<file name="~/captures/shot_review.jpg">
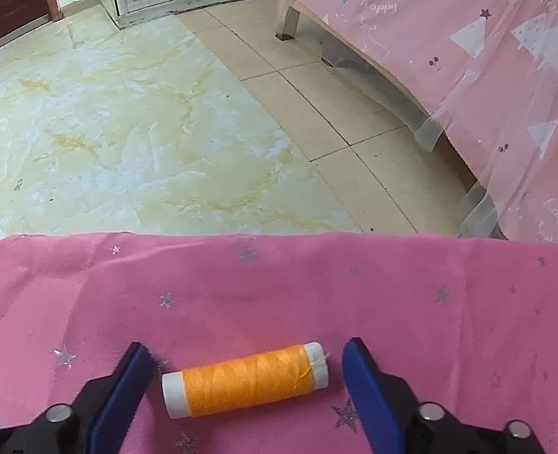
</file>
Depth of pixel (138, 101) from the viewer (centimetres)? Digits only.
120
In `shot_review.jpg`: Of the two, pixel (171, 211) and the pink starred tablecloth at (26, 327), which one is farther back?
pixel (171, 211)
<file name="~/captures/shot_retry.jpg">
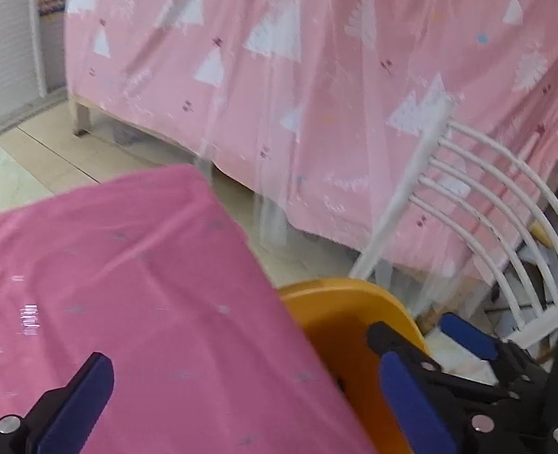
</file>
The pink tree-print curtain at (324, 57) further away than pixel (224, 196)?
no
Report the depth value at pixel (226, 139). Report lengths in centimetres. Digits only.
112
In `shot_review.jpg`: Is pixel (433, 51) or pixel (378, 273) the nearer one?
pixel (378, 273)
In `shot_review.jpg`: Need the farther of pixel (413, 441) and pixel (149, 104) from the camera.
pixel (149, 104)
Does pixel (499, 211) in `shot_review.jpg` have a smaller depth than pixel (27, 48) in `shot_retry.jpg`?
yes
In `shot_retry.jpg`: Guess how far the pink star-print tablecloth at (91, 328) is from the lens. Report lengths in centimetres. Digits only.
17
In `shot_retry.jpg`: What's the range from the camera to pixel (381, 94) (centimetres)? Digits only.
91
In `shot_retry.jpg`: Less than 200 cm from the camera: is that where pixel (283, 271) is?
yes
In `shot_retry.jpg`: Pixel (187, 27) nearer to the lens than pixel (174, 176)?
no
